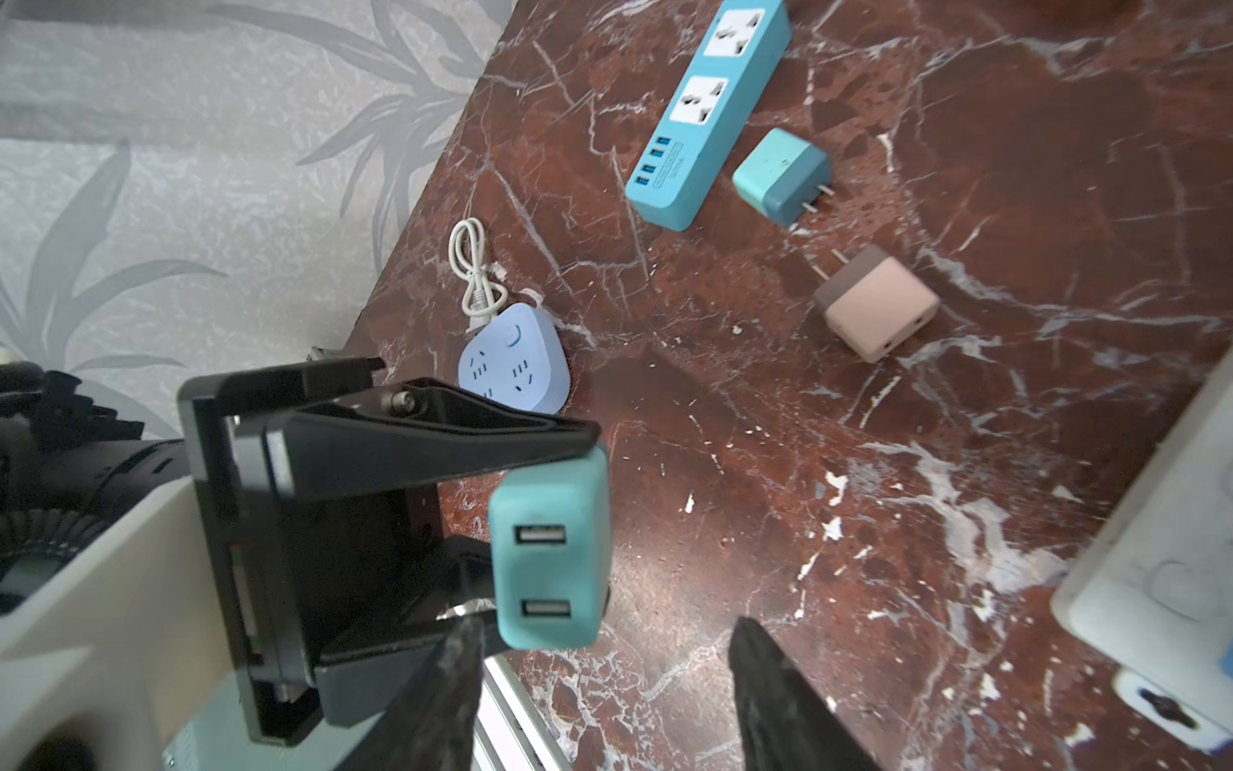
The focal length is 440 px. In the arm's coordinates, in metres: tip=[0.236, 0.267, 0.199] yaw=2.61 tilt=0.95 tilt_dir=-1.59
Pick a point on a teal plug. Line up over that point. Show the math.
Teal plug: pixel (781, 178)
Going straight down, the gripper lands at: (784, 578)
Offset right in the image ≈ 0.033 m
Offset up in the image ≈ 0.220 m
Image right, in the arm's axes = (cos(yaw), sin(yaw)) = (cos(2.61), sin(2.61)) = (-0.862, 0.507)
Image up, in the arm's axes = (-sin(yaw), cos(yaw)) = (-0.507, -0.862)
Move = offset right × image right + offset up × image up = 0.033 × (-0.862, 0.507) + 0.220 × (-0.507, -0.862) = (-0.140, -0.173) m
Goal = tip + move = (0.236, 0.267) + (-0.140, -0.173) = (0.096, 0.094) m
Distance to move = √((-0.140)² + (-0.173)²) = 0.223 m
Already lined up (within 0.02 m)? 0.223 ≥ 0.02, so no
